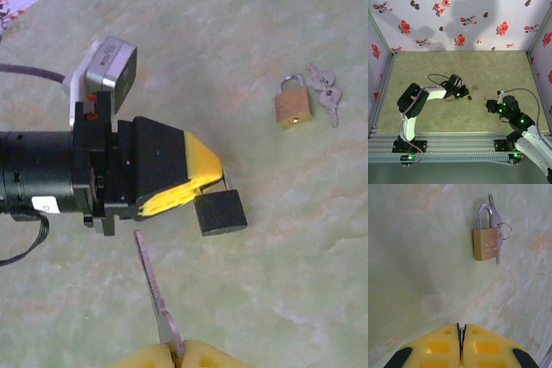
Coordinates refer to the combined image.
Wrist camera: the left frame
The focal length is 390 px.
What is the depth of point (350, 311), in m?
0.22
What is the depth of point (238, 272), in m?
0.27
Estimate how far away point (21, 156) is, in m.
0.24
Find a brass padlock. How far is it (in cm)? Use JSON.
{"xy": [293, 104], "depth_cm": 28.2}
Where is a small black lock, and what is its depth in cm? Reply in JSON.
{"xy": [220, 213], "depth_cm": 26.8}
